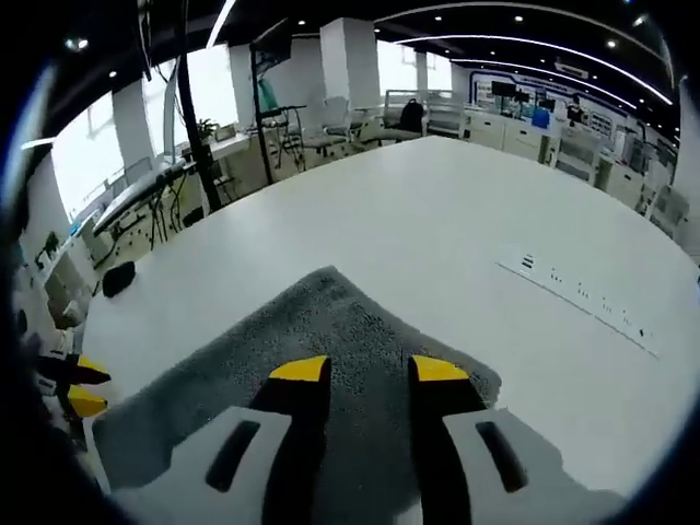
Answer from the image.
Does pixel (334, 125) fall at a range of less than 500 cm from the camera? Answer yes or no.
Yes.
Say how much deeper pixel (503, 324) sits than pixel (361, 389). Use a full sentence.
The depth of pixel (503, 324) minus the depth of pixel (361, 389) comes out to 2.9 cm.
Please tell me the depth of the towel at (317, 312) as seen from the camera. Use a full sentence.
The towel at (317, 312) appears at a camera distance of 19.2 cm.
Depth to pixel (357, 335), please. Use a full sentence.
The camera sees pixel (357, 335) at a depth of 17.2 cm.
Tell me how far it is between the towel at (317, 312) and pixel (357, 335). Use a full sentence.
A straight line from the towel at (317, 312) to pixel (357, 335) would be 4.2 cm long.
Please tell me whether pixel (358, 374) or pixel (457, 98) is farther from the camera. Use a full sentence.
Between pixel (457, 98) and pixel (358, 374), the one that lies farther from the camera is pixel (457, 98).
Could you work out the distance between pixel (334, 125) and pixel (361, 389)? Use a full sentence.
Pixel (334, 125) and pixel (361, 389) are 327.7 cm apart.
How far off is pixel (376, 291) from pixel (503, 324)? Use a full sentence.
From pixel (503, 324) to pixel (376, 291) it is 12.0 cm.
